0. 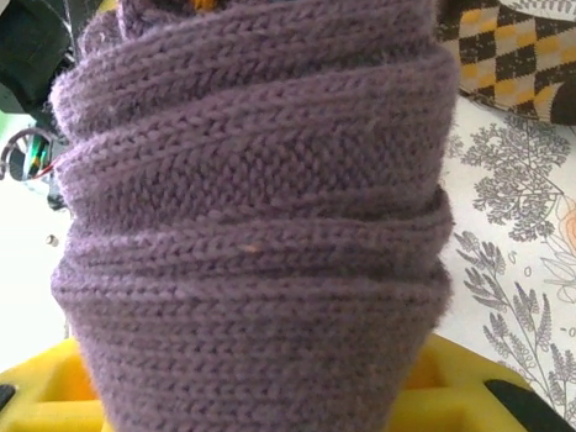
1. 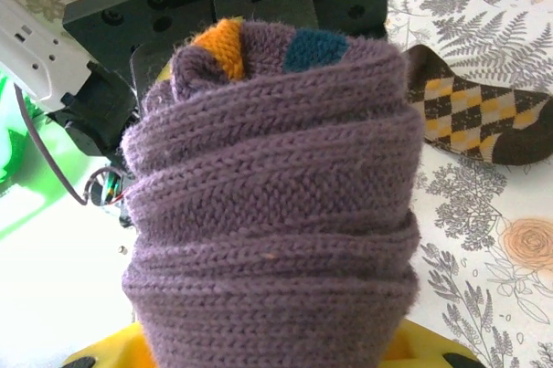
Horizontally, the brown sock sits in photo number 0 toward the right.
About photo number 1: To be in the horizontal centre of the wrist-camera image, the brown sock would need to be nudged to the left.
